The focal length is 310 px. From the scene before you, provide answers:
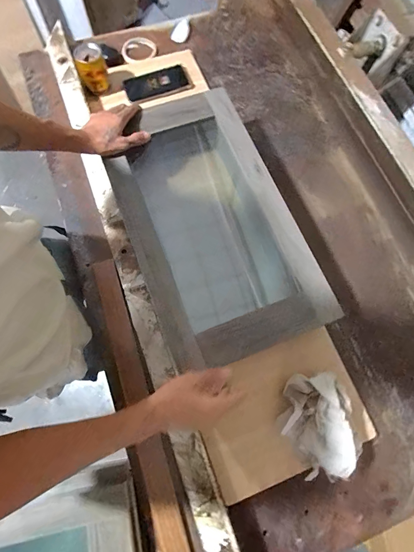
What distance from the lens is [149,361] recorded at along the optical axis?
0.59 metres

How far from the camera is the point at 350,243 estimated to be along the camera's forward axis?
0.70m

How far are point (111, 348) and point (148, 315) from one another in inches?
3.69

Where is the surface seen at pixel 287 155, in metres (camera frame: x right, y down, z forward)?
(0.200, -0.299, 0.763)

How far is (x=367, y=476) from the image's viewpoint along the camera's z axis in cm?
55.9

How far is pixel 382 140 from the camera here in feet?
2.42

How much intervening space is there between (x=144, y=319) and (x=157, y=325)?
0.03 m

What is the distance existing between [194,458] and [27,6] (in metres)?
1.92

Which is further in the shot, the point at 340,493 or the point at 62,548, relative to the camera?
the point at 62,548

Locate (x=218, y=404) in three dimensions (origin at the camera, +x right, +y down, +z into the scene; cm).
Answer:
(1.5, 17.3, 41.4)

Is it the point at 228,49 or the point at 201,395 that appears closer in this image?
the point at 201,395

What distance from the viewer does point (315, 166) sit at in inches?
30.08

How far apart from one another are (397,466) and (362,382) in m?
0.15

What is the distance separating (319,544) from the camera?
1.737 feet

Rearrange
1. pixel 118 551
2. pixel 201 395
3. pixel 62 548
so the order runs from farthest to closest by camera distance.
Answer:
1. pixel 62 548
2. pixel 118 551
3. pixel 201 395

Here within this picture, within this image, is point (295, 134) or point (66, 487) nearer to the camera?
point (66, 487)

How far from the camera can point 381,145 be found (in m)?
0.74

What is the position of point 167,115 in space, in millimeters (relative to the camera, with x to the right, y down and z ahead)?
(-84, -339, 647)

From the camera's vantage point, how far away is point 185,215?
698mm

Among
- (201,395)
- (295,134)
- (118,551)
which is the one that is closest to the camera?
(201,395)

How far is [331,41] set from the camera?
2.655 ft

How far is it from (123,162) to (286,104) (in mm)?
506

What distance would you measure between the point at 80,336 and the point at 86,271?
161 mm
